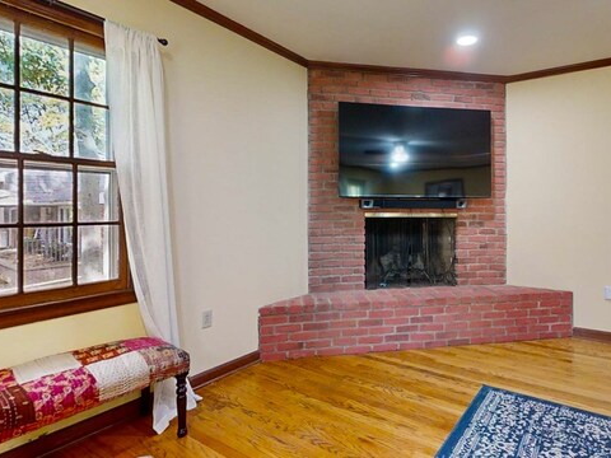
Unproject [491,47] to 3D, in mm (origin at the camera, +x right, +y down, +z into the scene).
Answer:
(1512, -1466, 2932)

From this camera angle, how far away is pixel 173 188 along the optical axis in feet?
7.99

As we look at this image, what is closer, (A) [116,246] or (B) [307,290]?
(A) [116,246]

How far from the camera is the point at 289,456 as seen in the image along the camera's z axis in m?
1.80

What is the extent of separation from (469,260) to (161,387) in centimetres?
290

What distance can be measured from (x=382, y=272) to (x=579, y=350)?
5.84ft

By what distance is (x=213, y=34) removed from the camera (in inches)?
103

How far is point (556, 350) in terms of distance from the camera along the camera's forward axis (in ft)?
9.85

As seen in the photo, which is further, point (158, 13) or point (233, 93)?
point (233, 93)

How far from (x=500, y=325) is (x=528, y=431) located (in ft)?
4.95

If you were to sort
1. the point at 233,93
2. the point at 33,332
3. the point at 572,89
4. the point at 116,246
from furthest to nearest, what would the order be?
the point at 572,89
the point at 233,93
the point at 116,246
the point at 33,332

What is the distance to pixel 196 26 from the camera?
2.52 m

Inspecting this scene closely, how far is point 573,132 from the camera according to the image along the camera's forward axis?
330 cm

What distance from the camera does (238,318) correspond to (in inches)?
112

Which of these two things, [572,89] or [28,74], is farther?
[572,89]

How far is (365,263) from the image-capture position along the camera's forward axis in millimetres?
3639

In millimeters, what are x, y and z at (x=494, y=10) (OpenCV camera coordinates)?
(1251, -1441, 2392)

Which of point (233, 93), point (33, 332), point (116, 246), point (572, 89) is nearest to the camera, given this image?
point (33, 332)

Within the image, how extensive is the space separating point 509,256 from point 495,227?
1.08 ft

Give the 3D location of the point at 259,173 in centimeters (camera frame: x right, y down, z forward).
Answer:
(-36, -44, 298)

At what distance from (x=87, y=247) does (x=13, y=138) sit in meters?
0.62

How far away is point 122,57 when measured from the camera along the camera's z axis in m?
2.08

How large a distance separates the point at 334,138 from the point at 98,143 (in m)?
1.93
